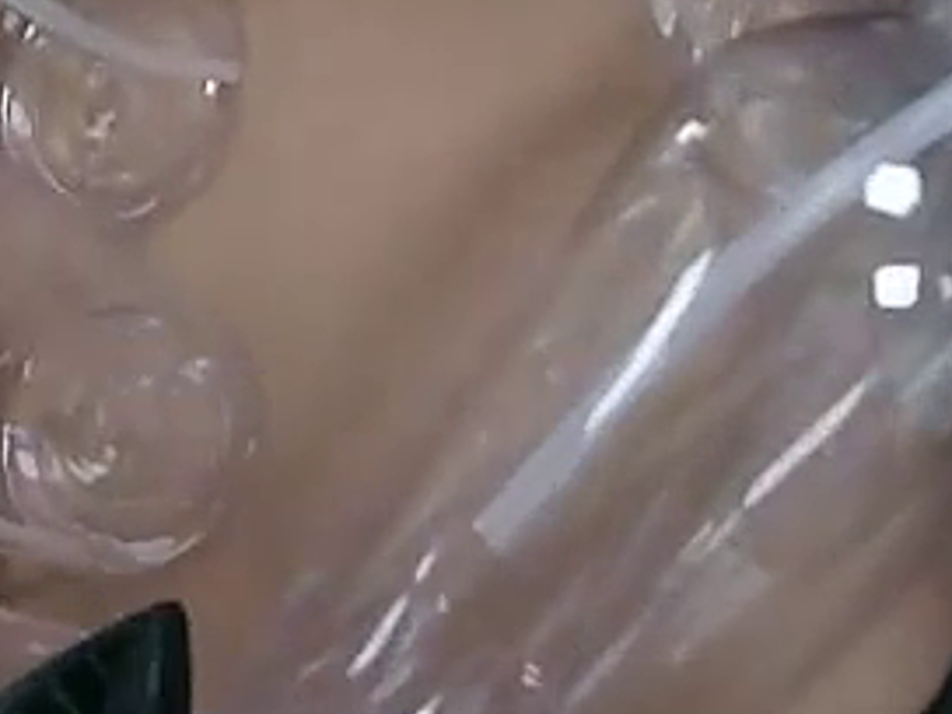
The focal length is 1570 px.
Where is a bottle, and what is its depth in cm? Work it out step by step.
Position in the image: (442, 652)
Edge pixels: (570, 250), (898, 575)
Size in pixels = √((898 − 570)² + (575 − 250)²) = 462 px
Actual size ≈ 5.5 cm
Depth = focal length × actual size / size in pixels = 1570 × 5.5 / 462 = 18.7 cm
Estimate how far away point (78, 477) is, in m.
0.22
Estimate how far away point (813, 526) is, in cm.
17.8
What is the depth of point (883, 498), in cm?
17.5
